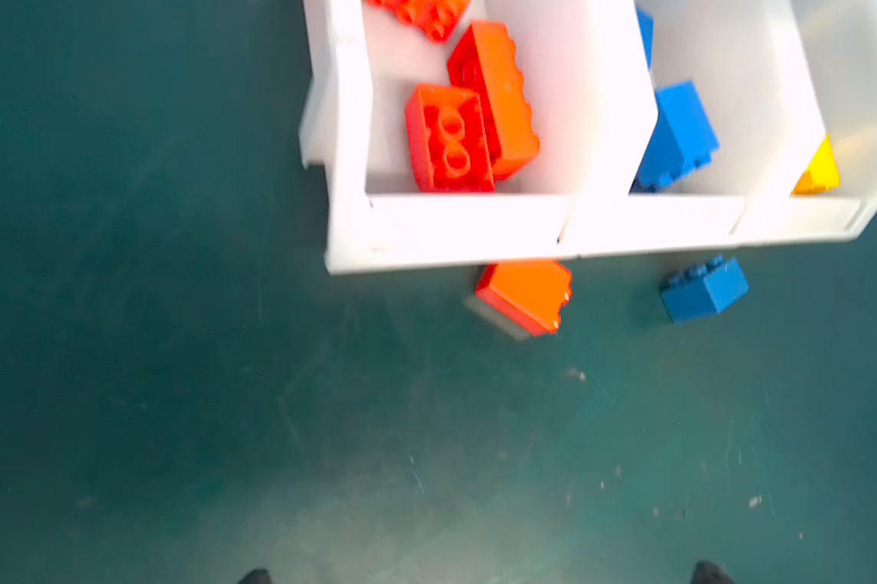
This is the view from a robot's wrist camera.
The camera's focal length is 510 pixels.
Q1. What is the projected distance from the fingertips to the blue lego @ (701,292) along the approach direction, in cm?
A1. 18.2 cm ahead.

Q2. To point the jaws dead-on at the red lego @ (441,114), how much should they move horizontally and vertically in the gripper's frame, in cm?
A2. Adjust 1.4 cm to the left and 4.7 cm up.

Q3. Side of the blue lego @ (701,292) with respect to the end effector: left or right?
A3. right

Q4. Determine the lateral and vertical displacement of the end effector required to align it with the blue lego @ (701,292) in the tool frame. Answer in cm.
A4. Aligning the claw with the blue lego @ (701,292) in the gripper's own frame takes 12.3 cm to the right and 4.3 cm down.

